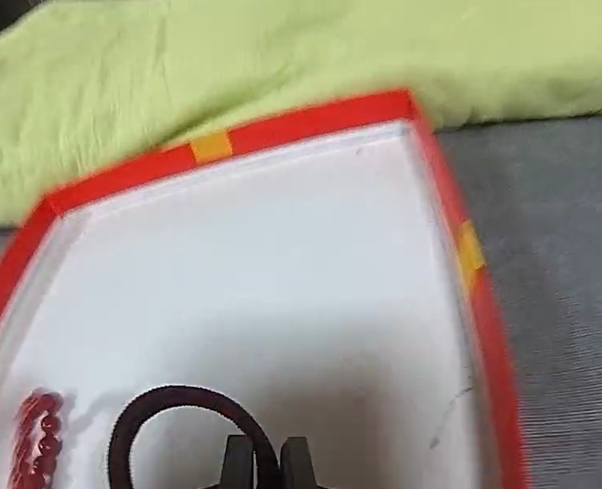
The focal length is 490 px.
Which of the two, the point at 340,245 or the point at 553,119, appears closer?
the point at 340,245

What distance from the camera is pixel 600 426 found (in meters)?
0.14

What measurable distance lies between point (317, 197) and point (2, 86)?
333 mm

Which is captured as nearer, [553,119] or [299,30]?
[553,119]

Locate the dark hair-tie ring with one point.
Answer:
(171, 398)

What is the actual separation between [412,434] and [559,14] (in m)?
0.26

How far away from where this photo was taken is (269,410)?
0.17 meters

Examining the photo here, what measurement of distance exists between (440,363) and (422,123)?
13.2cm

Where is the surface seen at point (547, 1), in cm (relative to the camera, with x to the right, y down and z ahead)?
(15.6, -15.9, 25.7)

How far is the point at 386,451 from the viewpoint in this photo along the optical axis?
15.0 cm

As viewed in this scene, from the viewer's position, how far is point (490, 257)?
20.6 centimetres

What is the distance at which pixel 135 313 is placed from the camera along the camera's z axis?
0.764 feet

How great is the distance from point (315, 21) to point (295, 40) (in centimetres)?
2.5

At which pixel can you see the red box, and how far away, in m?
[229, 139], 0.302 m

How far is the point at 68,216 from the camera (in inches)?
13.12

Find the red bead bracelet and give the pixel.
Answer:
[34, 470]

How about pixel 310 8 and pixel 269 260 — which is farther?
pixel 310 8

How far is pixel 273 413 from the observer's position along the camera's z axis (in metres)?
0.17

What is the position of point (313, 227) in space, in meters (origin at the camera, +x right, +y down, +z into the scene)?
(0.006, -0.009, 0.246)

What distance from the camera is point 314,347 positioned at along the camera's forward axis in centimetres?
19.0
